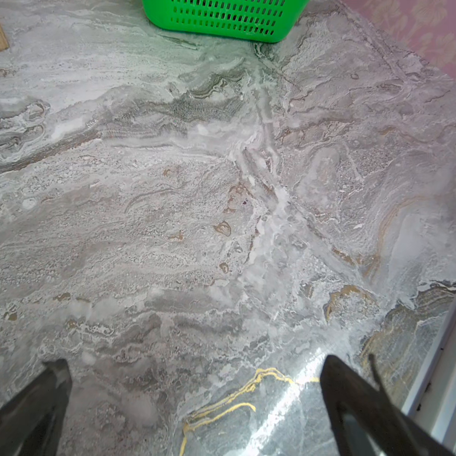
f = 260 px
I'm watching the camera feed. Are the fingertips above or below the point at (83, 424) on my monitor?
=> above
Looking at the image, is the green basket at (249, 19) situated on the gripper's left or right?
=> right
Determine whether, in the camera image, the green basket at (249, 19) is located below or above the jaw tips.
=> above
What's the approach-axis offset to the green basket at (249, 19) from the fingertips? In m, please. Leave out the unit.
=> 0.338
